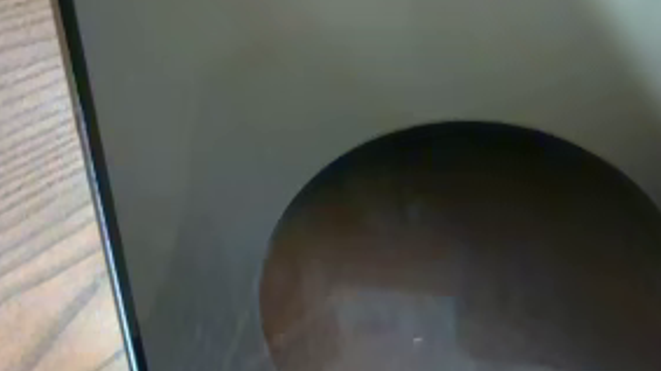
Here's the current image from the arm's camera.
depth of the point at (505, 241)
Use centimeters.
Roughly 7.3 cm.
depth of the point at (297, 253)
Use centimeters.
Roughly 7.8 cm.
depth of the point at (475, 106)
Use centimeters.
Roughly 6.8 cm.
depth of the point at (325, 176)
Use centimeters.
Roughly 7.4 cm.
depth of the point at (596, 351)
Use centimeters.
Roughly 7.6 cm.
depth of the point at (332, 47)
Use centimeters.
Roughly 6.9 cm.
